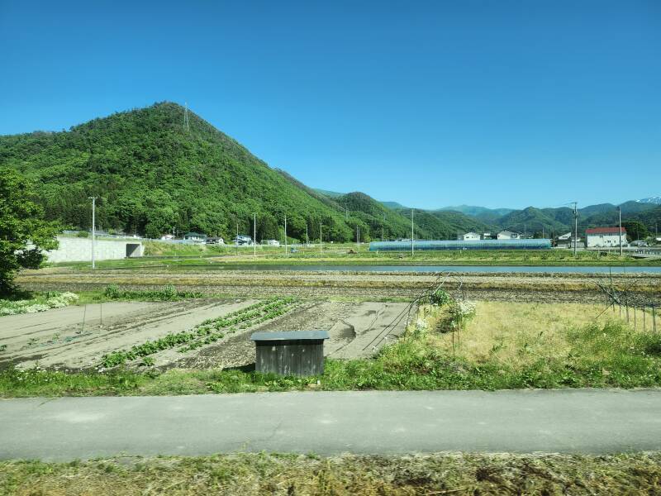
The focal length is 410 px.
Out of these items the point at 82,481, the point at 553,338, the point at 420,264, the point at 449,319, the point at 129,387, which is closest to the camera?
the point at 82,481

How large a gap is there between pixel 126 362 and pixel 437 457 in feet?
31.9

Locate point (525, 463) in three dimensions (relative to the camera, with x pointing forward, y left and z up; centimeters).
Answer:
(528, -252, -279)

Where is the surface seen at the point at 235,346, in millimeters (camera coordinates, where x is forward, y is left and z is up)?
(13484, 3163, -3272)

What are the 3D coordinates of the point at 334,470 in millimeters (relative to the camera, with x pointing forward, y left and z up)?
(5160, -47, -2824)

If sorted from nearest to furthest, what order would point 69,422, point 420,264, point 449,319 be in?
point 69,422 → point 449,319 → point 420,264

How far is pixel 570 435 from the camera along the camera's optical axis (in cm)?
601

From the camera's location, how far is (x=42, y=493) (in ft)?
15.6

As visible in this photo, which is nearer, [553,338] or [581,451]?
[581,451]

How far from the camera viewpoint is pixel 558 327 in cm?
1412

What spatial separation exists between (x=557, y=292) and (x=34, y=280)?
159 ft

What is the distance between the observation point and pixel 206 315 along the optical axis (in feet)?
66.4

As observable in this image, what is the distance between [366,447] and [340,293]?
23639 millimetres

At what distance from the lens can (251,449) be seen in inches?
225

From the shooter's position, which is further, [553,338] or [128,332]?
[128,332]

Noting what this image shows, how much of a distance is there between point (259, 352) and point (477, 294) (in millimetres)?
21165

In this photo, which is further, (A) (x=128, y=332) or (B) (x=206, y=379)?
(A) (x=128, y=332)

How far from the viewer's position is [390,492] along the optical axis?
15.6 ft

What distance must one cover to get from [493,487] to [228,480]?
10.5ft

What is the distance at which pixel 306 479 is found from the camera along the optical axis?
498cm

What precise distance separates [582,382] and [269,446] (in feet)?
21.2

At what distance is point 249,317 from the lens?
1927 centimetres

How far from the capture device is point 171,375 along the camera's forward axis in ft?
31.4
